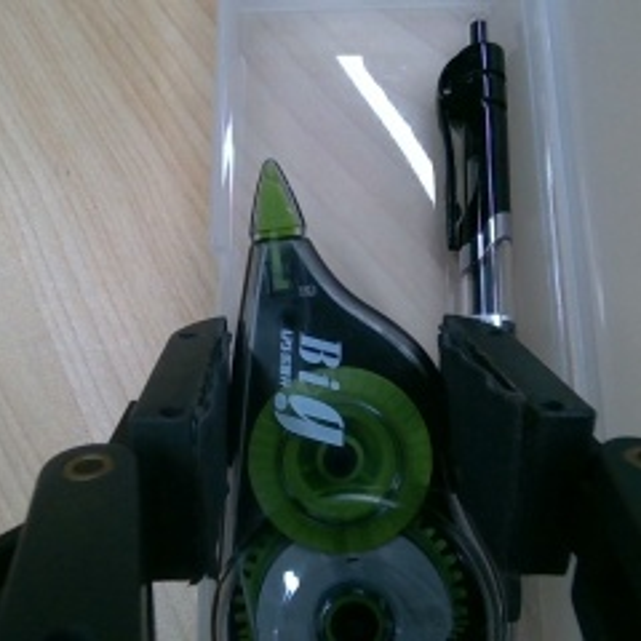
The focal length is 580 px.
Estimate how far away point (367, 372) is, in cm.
8.8
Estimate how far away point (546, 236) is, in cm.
13.8
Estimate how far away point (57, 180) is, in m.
0.15
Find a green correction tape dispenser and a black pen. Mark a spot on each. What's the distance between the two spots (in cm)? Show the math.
Green correction tape dispenser: at (305, 313), depth ≈ 9.1 cm
Black pen: at (474, 148), depth ≈ 13.5 cm
Gap across the image ≈ 5.7 cm
Depth gap = 13.5 - 9.1 = 4.4 cm
Total distance = √(gap across the image² + depth gap²) = √(5.7² + 4.4²) = 7.2 cm
